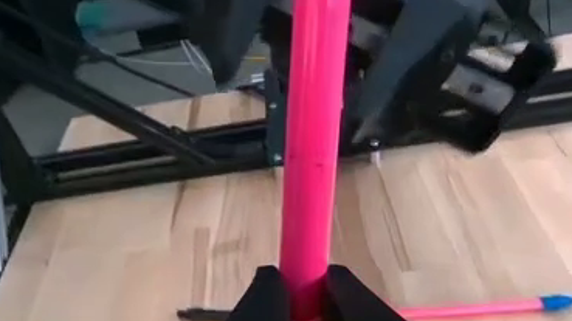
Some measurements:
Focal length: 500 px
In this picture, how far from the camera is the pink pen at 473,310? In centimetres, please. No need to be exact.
40 centimetres

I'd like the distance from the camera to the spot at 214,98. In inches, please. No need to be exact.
28 inches

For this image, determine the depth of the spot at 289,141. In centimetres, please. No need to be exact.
9 centimetres

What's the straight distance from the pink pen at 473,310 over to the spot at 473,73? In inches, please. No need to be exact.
10 inches

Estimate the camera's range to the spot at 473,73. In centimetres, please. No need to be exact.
22 centimetres

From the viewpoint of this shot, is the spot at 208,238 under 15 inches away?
no

